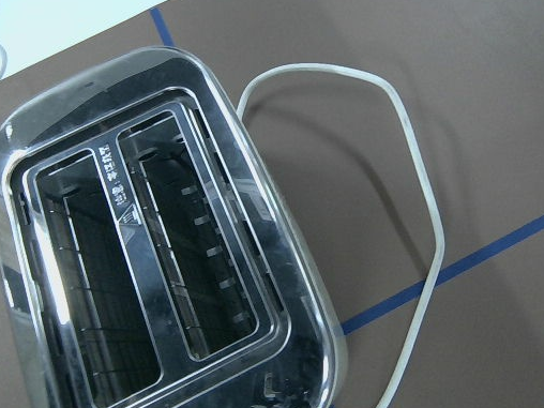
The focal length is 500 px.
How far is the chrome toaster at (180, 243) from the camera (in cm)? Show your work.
True size ≈ 16.5 cm
Endpoints: (4, 291), (289, 215)
Size in the image = √((289 − 4)² + (291 − 215)²) = 295 px
Depth = focal length × true size ÷ size in the image = 500 × 16.5 ÷ 295 = 28.0 cm
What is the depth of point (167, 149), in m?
0.325
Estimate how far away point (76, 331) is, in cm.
26.7
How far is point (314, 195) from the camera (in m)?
0.470
